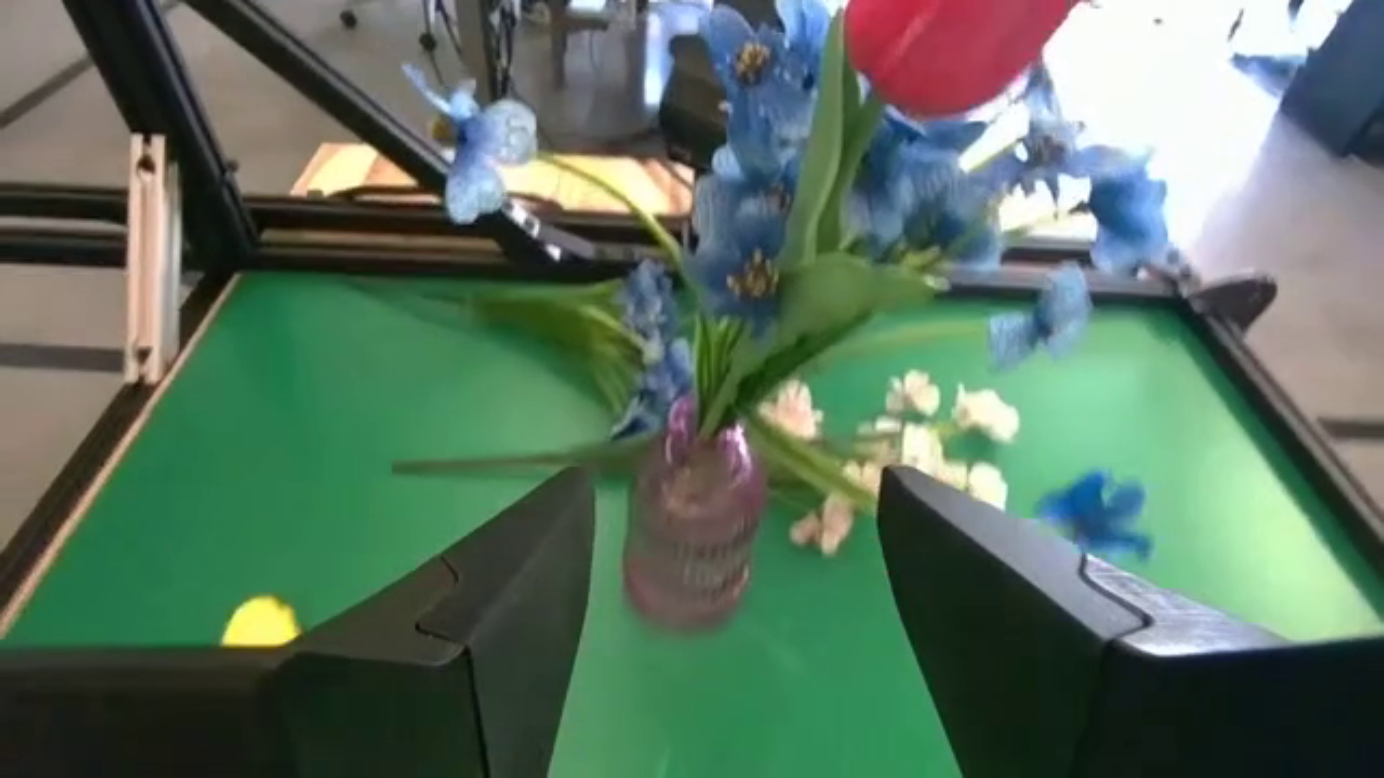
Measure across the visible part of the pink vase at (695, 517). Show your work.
Actual size: about 5.5 cm
Edges: (630, 503), (754, 531)
Apparent size = sqrt((754 - 630)^2 + (531 - 503)^2) = 127 px
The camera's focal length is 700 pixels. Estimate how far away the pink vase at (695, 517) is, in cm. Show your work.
Distance = focal length * actual size / apparent size = 700 * 5.5 / 127 = 30.3 cm
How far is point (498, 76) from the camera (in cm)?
153.2
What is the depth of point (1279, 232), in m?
2.189
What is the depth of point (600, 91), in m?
2.371
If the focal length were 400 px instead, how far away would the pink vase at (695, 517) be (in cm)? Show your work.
Distance = focal length * actual size / apparent size = 400 * 5.5 / 127 = 17.3 cm
